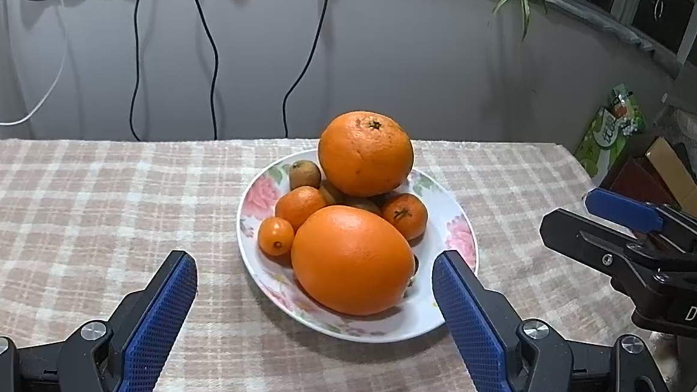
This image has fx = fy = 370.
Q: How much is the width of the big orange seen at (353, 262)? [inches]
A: 2.8 in.
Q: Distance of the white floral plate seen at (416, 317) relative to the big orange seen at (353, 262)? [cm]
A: 6.2 cm.
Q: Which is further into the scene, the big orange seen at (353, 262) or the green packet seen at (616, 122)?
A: The green packet.
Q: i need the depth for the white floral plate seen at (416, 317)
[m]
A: 0.210 m.
